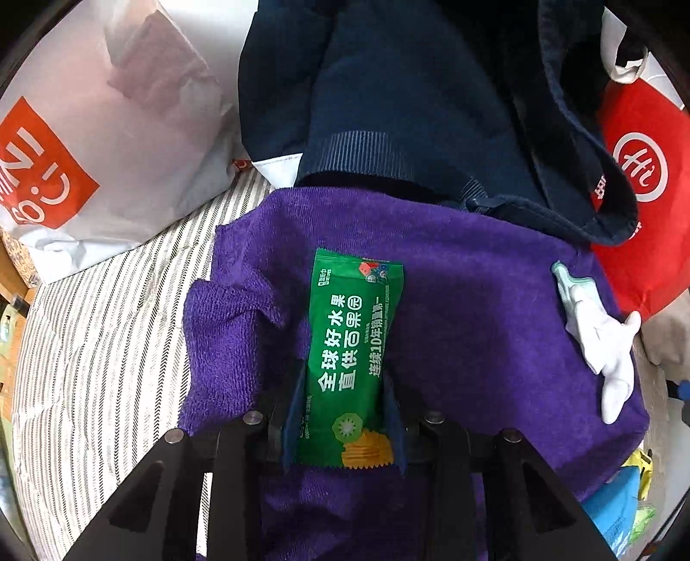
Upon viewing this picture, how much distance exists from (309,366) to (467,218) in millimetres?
142

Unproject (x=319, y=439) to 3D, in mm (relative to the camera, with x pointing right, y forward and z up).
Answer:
(-10, 107, -62)

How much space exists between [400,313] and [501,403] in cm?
8.8

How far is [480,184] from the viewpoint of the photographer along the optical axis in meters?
0.173

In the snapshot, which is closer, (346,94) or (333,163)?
(333,163)

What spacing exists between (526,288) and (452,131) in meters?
0.144

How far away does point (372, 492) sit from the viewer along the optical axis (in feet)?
0.341

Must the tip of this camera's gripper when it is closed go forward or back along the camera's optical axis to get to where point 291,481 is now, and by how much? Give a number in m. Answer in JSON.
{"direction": "back", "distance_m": 0.031}

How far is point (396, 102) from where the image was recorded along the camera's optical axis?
15.9 cm

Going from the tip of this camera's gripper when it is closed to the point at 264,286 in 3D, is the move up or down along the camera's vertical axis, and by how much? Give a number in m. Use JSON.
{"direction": "up", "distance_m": 0.041}

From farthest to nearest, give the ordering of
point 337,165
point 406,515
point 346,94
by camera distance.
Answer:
point 346,94
point 337,165
point 406,515

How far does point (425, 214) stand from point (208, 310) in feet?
0.454

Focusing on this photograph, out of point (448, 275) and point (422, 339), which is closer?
point (422, 339)

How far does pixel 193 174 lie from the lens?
0.160 m

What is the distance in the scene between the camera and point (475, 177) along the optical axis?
174mm

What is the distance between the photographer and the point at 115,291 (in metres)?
0.143

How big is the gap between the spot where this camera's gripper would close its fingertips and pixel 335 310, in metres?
0.030

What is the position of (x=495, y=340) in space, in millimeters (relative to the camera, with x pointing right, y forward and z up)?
(104, 155, -27)

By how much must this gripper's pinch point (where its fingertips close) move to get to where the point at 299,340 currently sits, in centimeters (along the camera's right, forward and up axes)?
(-2.1, 0.5, 1.4)

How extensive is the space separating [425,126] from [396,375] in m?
0.184

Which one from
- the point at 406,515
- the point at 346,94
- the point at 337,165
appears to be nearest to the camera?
the point at 406,515

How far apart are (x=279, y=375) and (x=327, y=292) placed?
0.052 metres

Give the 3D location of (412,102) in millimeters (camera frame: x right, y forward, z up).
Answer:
(56, 161, 155)

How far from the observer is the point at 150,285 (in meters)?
0.151

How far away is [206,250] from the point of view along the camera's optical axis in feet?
0.557

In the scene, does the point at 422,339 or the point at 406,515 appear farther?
the point at 422,339

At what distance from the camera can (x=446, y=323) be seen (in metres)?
0.156
